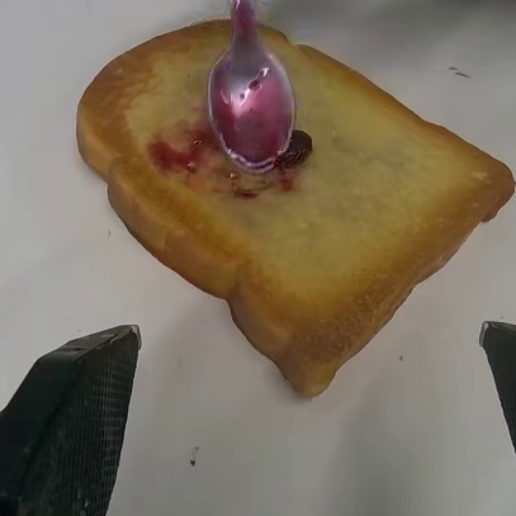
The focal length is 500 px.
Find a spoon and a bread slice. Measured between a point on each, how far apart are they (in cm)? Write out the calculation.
Spoon: pixel (250, 93), depth ~ 14.4 cm
Bread slice: pixel (317, 258), depth ~ 14.1 cm
Gap in the image plane ~ 5.2 cm
Depth gap = 14.4 - 14.1 = 0.3 cm
Distance = sqrt(gap in the image plane**2 + depth gap**2) = sqrt(5.2**2 + 0.3**2) = 5.2 cm
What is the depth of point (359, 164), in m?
0.165
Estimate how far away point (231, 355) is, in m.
0.149
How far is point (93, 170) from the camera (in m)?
0.179
